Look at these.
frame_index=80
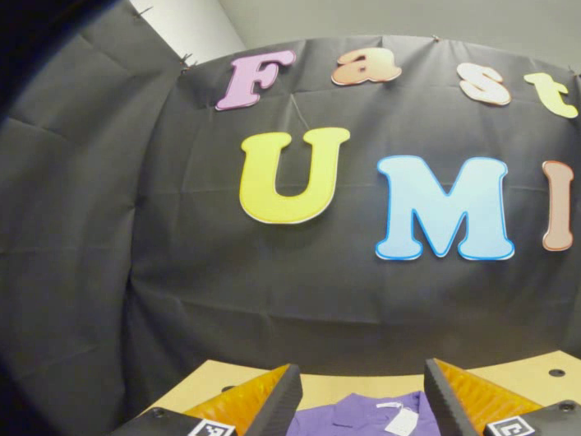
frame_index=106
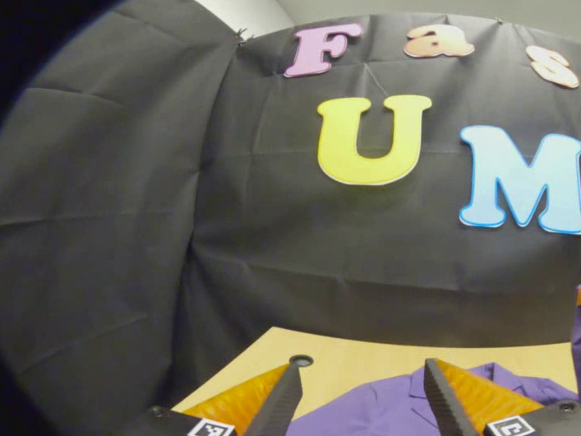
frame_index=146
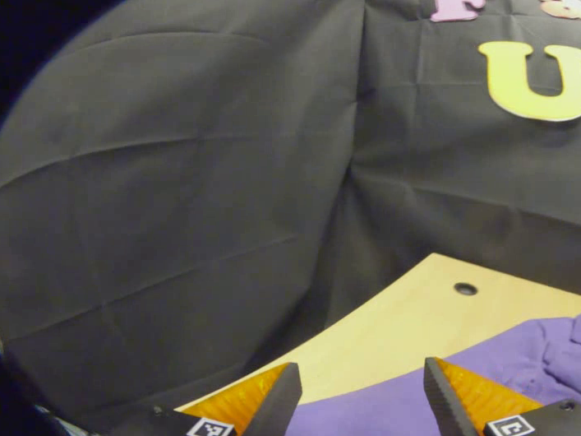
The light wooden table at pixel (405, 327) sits 37cm from the camera.
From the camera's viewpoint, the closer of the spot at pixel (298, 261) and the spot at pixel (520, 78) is the spot at pixel (520, 78).
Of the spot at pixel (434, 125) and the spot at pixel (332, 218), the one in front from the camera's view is the spot at pixel (434, 125).
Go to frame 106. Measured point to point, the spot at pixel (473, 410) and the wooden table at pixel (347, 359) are 56cm apart.
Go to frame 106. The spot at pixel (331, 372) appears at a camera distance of 49cm.
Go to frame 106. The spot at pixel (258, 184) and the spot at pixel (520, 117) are 90cm apart.
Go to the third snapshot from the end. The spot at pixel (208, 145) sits 95cm from the camera.
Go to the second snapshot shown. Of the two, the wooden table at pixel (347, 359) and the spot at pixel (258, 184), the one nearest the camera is the wooden table at pixel (347, 359).
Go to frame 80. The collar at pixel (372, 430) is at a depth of 34cm.
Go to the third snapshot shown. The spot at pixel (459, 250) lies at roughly 66cm from the camera.
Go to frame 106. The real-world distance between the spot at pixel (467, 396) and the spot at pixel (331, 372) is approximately 51cm.
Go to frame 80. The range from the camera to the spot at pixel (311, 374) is 65cm.
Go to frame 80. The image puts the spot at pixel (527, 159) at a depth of 57cm.
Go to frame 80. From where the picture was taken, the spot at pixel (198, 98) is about 108cm away.
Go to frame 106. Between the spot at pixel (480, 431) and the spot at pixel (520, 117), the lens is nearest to the spot at pixel (480, 431).
